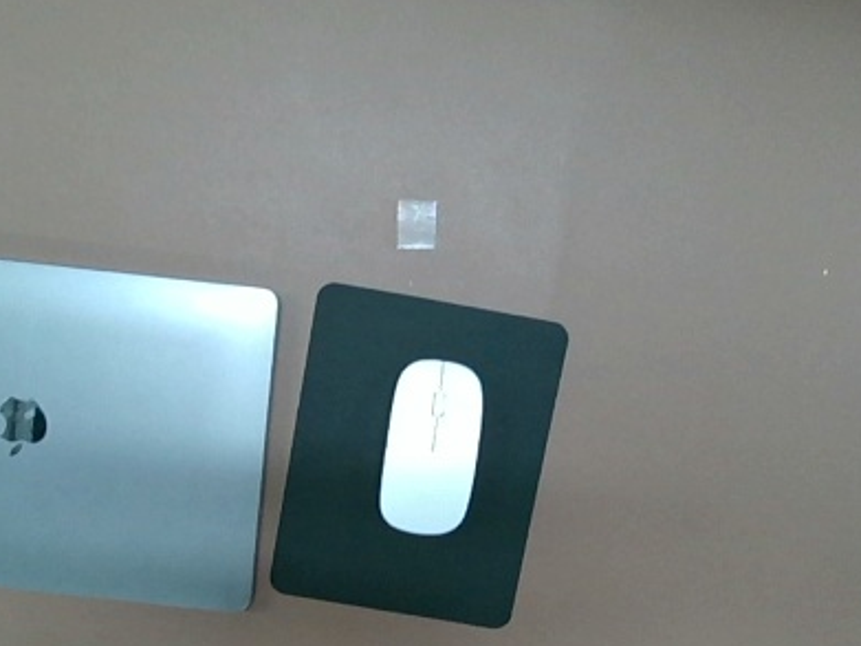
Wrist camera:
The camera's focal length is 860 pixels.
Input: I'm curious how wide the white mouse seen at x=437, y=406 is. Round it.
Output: 6 centimetres
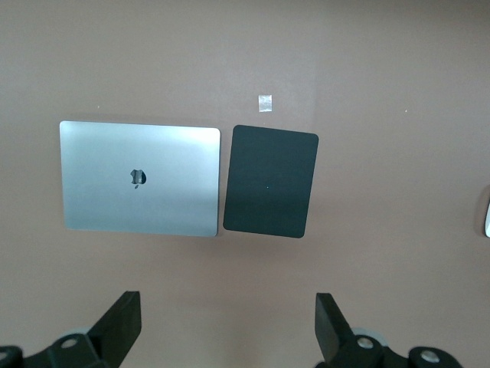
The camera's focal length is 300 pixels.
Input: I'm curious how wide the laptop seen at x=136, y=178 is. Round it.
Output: 21 centimetres
